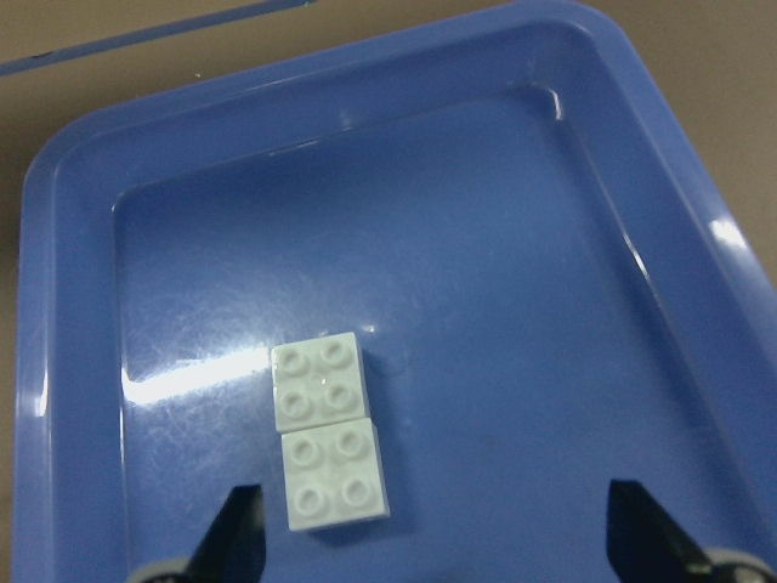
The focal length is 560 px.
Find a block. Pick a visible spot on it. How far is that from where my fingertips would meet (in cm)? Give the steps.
Where the fingertips would meet: pixel (432, 494), depth: about 16.0 cm
Block: pixel (333, 468), depth: about 19.1 cm
Forward = object depth - fingertip depth = 19.1 - 16.0 = 3.1 cm
Right of the fingertips: about -3.1 cm
Down from the fingertips: about 0.2 cm
Distance = sqrt(forward^2 + right^2 + down^2) = sqrt(3.1^2 + (-3.1)^2 + 0.2^2) = 4.4 cm
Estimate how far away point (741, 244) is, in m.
0.196
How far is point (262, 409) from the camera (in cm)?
22.1
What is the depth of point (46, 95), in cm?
30.5
